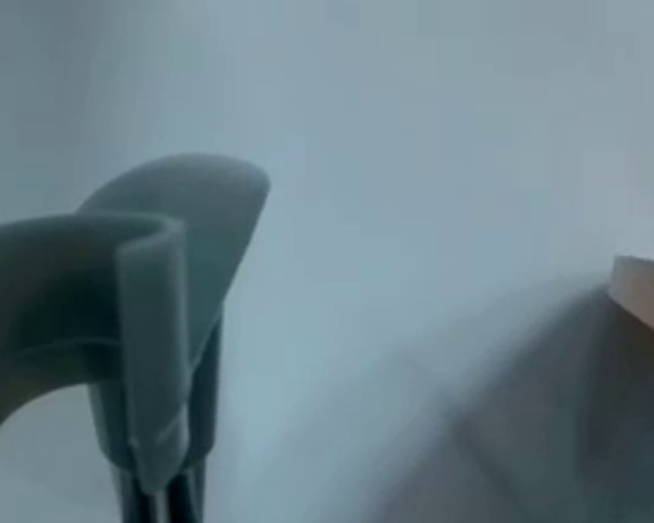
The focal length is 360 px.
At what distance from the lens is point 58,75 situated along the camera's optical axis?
15.5cm

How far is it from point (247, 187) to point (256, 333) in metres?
0.091

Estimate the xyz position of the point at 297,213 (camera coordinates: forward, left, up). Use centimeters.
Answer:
(22.4, 1.7, 2.8)

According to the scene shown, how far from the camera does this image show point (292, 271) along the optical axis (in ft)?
0.755

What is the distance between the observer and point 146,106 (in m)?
0.178

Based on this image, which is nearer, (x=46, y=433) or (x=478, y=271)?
(x=46, y=433)

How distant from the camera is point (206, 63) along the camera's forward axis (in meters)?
0.187

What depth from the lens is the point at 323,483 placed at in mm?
282

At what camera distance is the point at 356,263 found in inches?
9.72

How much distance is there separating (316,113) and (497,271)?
0.180 m

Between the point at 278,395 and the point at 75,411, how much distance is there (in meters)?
0.147

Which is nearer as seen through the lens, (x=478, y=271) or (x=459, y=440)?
(x=478, y=271)

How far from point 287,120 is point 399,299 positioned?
13.8cm

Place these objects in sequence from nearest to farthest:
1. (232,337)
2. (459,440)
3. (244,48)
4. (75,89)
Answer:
(75,89) → (244,48) → (232,337) → (459,440)

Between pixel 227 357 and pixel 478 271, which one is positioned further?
pixel 478 271

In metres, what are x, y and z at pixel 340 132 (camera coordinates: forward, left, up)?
(0.225, -0.010, 0.074)

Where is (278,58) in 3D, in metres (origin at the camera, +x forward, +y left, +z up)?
(0.202, 0.020, 0.112)

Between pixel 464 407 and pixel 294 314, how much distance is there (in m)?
0.195

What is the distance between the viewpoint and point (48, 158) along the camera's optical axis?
159mm

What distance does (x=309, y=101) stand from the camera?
21.4cm

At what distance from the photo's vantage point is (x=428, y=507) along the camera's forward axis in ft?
1.121

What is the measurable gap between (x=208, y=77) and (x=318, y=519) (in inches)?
13.97

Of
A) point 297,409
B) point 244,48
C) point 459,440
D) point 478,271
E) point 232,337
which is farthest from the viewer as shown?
point 459,440
